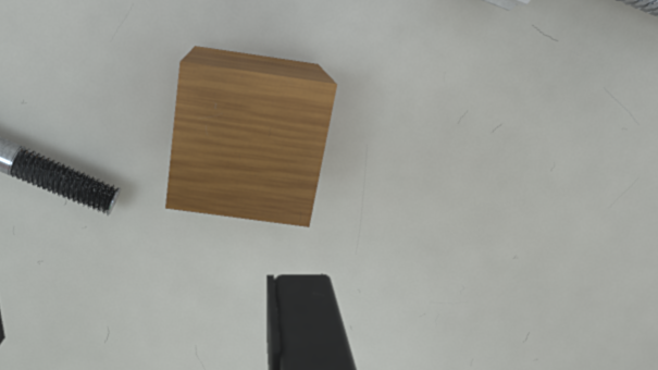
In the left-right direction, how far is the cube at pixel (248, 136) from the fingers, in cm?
Right by 2 cm.
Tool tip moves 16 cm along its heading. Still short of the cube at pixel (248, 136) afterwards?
No.
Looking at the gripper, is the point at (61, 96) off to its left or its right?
Left.
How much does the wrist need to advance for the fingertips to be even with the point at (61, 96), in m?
0.11 m.
